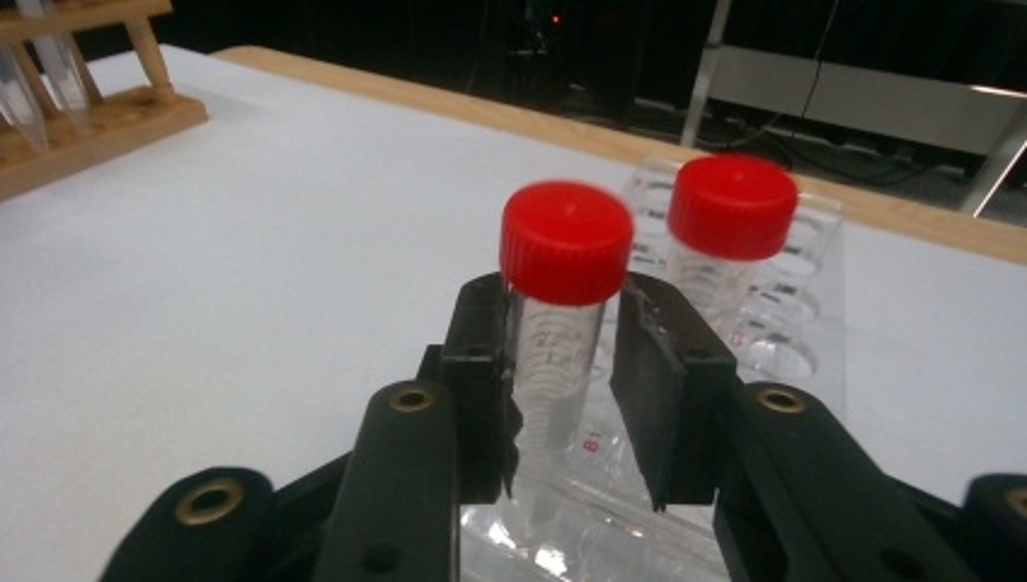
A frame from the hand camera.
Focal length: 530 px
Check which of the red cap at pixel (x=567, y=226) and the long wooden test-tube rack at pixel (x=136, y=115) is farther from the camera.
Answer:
The long wooden test-tube rack.
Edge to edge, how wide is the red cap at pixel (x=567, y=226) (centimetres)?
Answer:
Approximately 1.7cm.
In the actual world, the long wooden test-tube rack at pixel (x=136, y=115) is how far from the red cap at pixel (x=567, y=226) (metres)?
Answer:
Approximately 0.426m.
